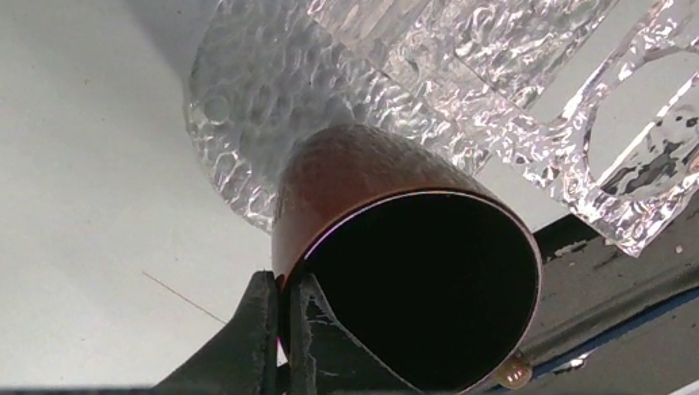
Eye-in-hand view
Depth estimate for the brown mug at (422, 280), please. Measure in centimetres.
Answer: ~17.7 cm
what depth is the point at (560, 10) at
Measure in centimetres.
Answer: ~21.6 cm
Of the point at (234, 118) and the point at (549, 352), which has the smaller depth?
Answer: The point at (234, 118)
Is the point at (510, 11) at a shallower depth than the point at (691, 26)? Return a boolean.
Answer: False
